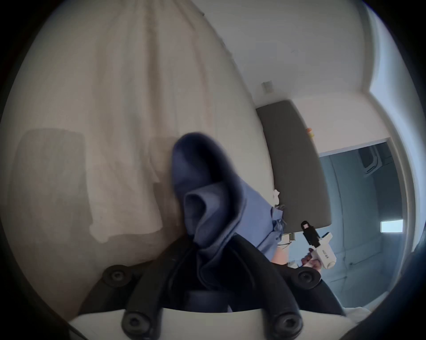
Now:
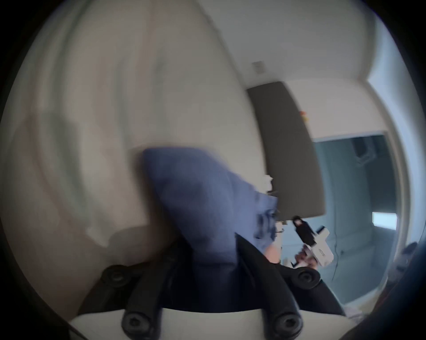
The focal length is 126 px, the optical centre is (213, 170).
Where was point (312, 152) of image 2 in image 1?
[318, 167]
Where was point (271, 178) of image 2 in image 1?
[278, 193]
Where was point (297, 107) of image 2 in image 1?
[303, 125]
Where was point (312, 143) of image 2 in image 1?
[318, 158]
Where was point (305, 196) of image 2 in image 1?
[311, 208]
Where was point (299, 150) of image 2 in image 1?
[306, 165]
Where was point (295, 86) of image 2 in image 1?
[301, 104]
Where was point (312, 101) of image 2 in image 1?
[317, 118]
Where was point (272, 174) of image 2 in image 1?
[279, 189]
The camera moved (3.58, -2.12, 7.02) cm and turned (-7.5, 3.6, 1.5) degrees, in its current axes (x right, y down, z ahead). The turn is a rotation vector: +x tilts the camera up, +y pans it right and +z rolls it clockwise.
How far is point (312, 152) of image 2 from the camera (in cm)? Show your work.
Same point in image 1: (318, 167)
Lens distortion: too large to triangulate
Depth ≈ 85.6 cm
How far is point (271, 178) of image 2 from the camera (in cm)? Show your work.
Same point in image 1: (278, 193)
Lens distortion: too large to triangulate
Depth ≈ 97.6 cm
